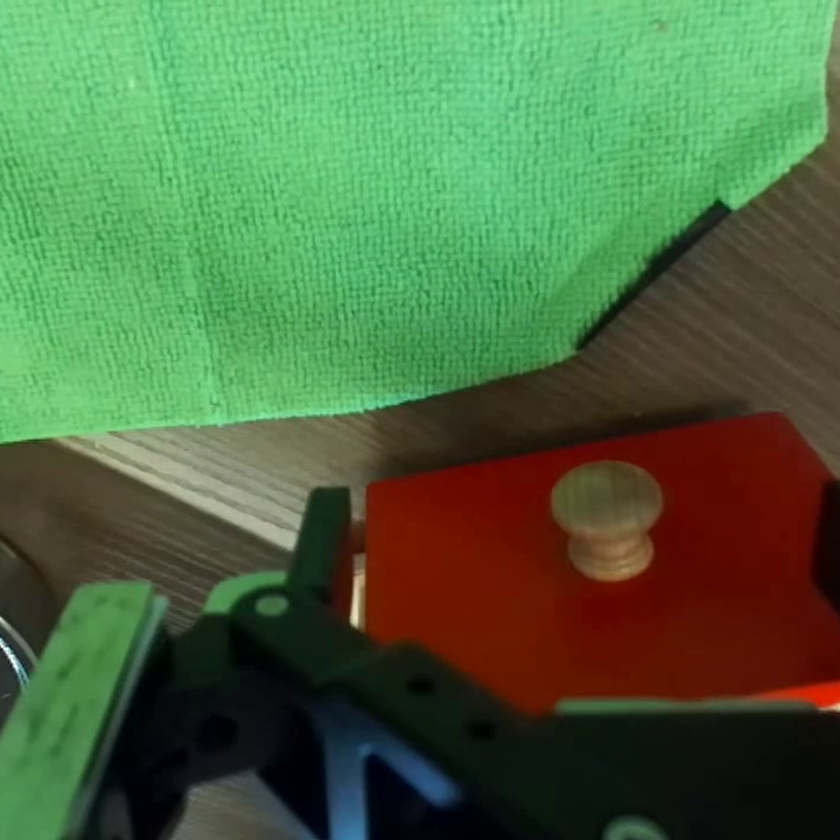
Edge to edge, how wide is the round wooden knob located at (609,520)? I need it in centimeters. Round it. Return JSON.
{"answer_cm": 2}
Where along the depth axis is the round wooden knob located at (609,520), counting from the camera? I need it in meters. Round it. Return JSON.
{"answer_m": 0.17}
